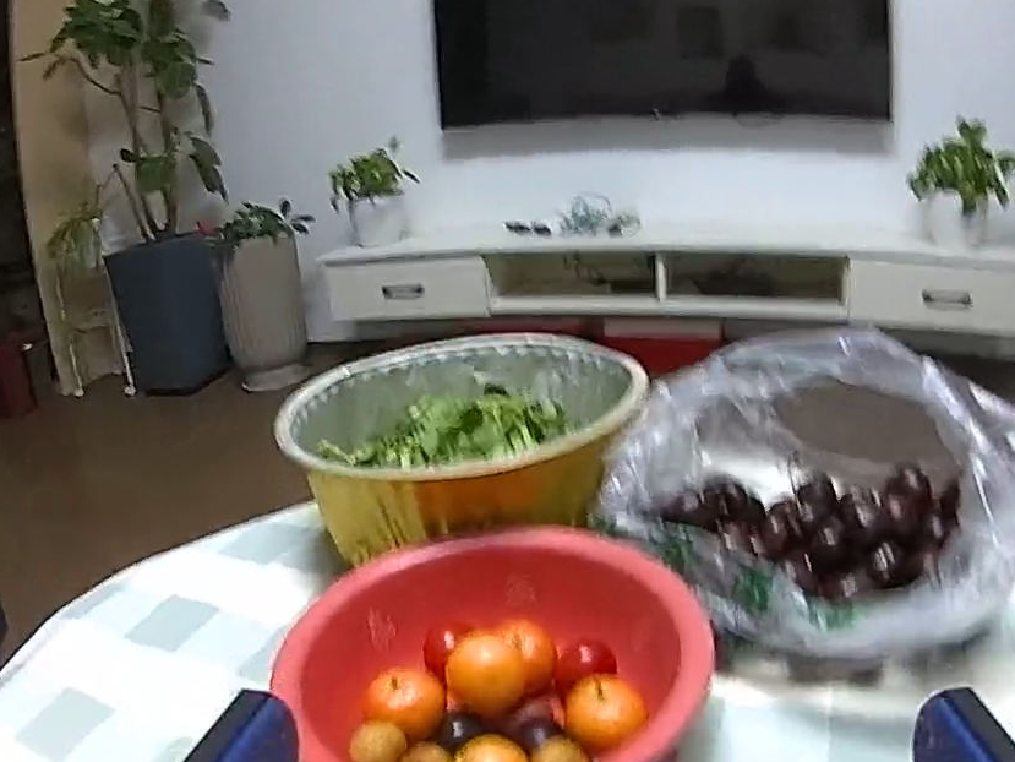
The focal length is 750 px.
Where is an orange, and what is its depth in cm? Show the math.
Position in the image: (604, 712)
Endpoints: (568, 733), (635, 689)
Size in pixels = √((635 − 568)² + (733 − 689)²) = 80 px
Physical size ≈ 3.6 cm
Distance from the camera = focal length × physical size ÷ size in pixels = 750 × 3.6 ÷ 80 = 33.8 cm
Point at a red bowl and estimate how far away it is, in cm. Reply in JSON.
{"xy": [584, 584], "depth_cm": 39.1}
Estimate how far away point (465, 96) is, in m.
2.061
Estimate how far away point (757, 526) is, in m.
0.477
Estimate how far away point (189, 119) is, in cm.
217.2
